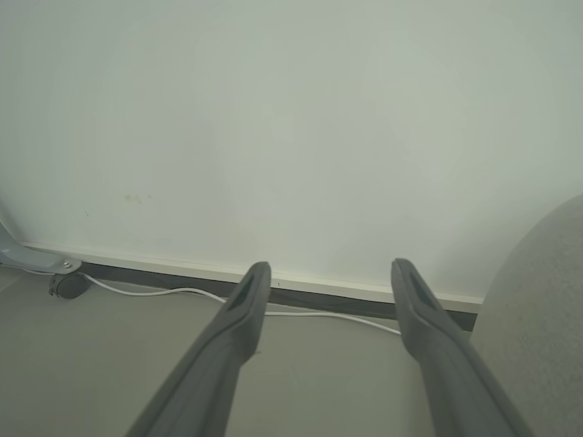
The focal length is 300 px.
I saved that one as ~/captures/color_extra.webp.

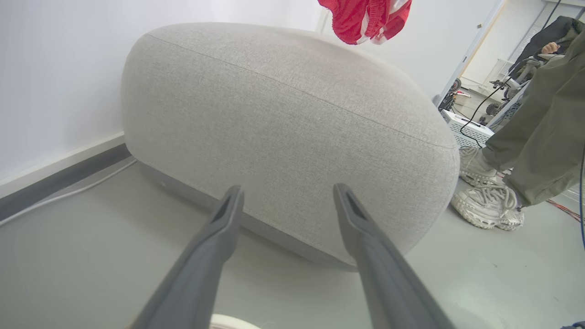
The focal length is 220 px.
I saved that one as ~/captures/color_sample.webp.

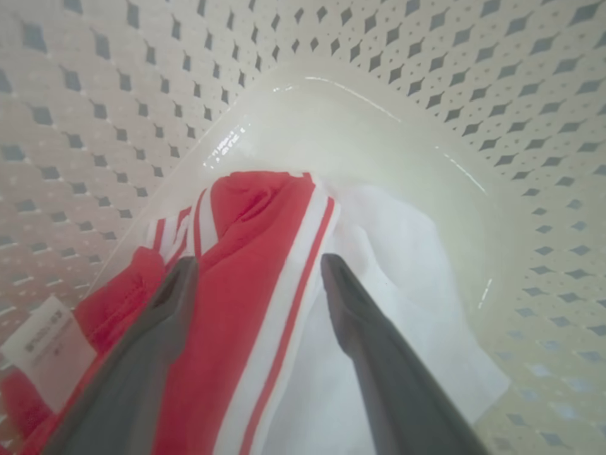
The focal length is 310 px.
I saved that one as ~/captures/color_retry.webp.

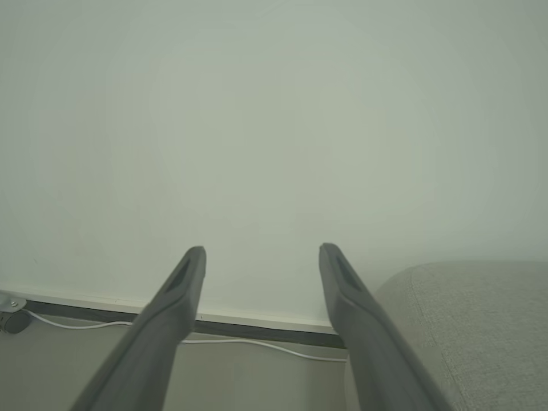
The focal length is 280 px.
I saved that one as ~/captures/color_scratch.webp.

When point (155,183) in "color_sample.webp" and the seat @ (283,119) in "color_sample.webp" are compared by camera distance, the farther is point (155,183) in "color_sample.webp".
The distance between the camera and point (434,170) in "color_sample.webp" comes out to 277 mm.
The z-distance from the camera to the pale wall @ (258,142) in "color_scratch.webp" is 453 mm.
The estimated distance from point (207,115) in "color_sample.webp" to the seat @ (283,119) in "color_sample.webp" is 113 mm.
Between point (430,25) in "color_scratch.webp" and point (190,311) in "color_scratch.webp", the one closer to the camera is point (190,311) in "color_scratch.webp".
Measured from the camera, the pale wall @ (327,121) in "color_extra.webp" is 392 mm away.
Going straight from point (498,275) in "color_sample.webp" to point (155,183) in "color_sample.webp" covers 948 mm.
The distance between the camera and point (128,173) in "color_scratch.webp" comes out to 493 mm.
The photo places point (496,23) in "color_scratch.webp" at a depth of 362 mm.
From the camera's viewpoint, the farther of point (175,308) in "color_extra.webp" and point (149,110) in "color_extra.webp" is point (175,308) in "color_extra.webp".
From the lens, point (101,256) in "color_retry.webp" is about 149 mm away.
